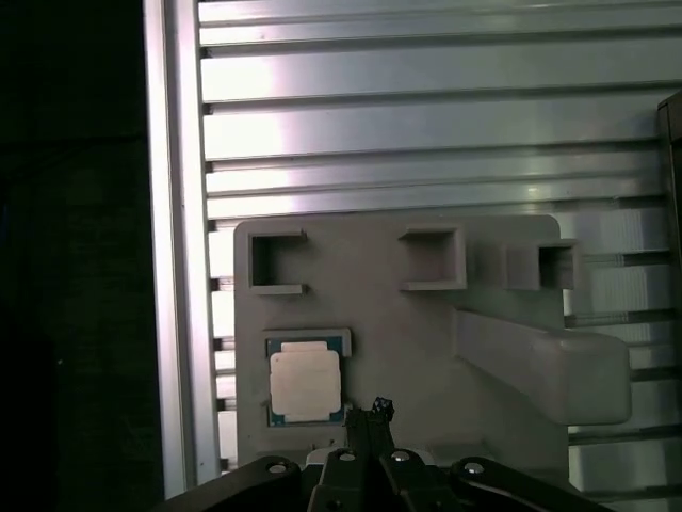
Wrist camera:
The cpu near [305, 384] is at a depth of 26.0 centimeters.
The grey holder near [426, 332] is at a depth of 27.8 centimeters.
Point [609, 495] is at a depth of 28.5 centimeters.
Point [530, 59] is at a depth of 29.1 centimeters.
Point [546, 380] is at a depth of 14.3 centimeters.
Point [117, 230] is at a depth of 111.3 centimeters.
